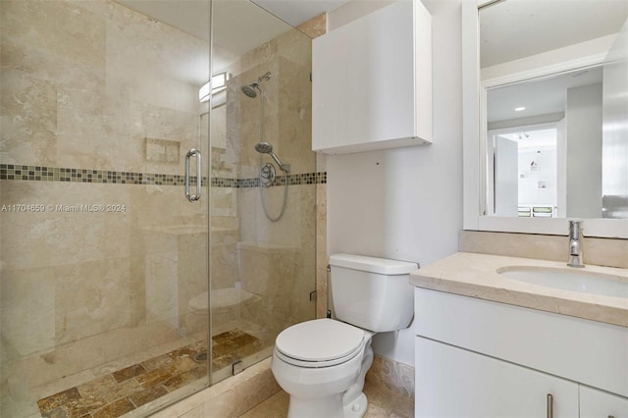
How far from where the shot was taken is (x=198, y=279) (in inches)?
72.4

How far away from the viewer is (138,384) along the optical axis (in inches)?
61.8

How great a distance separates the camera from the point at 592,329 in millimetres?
702

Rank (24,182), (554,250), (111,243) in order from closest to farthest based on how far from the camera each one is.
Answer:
(554,250) < (24,182) < (111,243)

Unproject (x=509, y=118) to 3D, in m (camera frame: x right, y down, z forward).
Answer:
(0.84, -0.39, 1.30)

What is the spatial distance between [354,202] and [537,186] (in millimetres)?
862

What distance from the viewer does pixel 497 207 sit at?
133 cm

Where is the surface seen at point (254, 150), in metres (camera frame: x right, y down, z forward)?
(-0.37, -0.36, 1.89)

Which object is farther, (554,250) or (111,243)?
(111,243)

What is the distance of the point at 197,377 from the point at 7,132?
146cm

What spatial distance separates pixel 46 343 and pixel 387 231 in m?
1.83

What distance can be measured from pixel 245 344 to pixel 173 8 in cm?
202

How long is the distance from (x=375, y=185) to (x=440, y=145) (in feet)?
1.28

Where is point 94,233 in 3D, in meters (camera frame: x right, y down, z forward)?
(-1.21, 0.13, 1.67)

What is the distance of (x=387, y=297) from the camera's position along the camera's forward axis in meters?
1.44

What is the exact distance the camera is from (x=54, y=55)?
1536 mm

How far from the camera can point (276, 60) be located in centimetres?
192

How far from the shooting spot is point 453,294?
898 mm

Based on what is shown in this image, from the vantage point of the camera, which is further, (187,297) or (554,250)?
(187,297)

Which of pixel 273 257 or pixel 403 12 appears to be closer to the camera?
pixel 403 12

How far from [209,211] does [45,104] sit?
0.93 metres

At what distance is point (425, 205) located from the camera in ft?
4.94

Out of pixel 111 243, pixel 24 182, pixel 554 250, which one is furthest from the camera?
pixel 111 243
